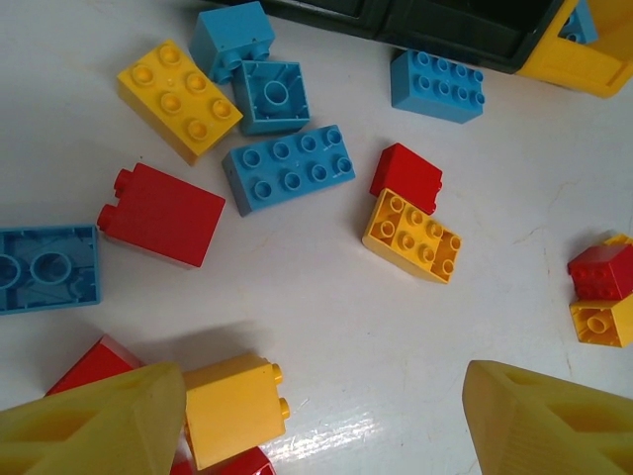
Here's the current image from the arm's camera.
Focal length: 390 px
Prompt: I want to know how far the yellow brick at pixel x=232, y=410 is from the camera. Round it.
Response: 16 centimeters

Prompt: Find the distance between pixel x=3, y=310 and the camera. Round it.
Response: 14 centimeters

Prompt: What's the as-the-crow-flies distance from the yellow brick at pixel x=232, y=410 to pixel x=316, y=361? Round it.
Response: 6 centimeters

